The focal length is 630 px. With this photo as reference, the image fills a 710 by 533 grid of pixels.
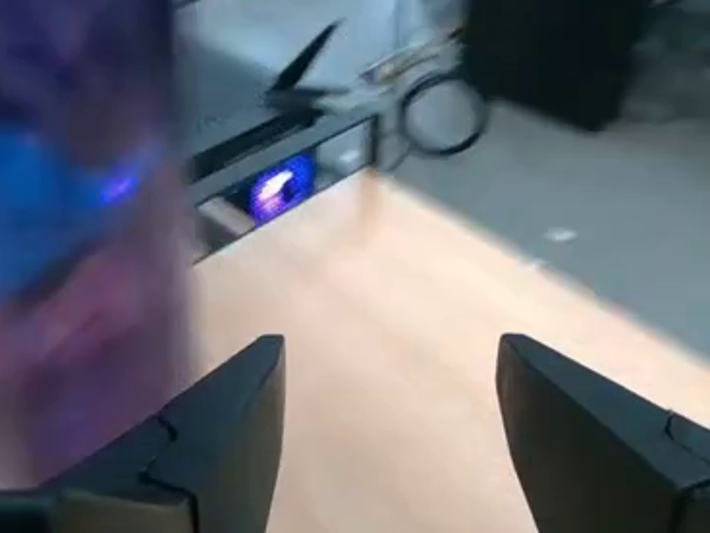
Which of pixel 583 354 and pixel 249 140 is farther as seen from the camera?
pixel 249 140

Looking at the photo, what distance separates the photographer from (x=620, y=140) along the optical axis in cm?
216.3

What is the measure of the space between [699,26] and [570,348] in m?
2.608

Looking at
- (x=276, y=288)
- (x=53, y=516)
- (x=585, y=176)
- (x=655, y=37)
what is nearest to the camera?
(x=53, y=516)

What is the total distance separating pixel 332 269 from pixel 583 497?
179 millimetres

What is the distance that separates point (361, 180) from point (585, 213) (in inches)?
66.94

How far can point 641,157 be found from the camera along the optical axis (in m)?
2.096

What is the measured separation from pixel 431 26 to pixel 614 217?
1.235m

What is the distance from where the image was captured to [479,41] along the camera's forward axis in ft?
7.260

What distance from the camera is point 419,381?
21.2cm

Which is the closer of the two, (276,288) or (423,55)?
(276,288)

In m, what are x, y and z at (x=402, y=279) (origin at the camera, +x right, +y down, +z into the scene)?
(0.019, 0.005, 0.249)

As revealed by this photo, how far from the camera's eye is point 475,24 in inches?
86.16

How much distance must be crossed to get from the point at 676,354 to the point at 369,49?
2352mm

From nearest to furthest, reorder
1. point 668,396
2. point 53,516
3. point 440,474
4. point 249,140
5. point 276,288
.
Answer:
point 53,516, point 440,474, point 668,396, point 276,288, point 249,140

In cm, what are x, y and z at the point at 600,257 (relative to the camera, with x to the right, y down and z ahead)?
(67.2, -2.4, 172.7)

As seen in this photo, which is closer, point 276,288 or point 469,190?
point 276,288

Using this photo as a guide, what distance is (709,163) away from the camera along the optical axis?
2.077 meters

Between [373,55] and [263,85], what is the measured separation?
57.04 inches

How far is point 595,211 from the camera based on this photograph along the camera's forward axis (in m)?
1.866

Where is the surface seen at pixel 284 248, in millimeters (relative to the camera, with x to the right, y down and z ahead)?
(-29, -8, 261)

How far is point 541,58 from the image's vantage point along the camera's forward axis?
2120 mm

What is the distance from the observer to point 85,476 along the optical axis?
0.061 m
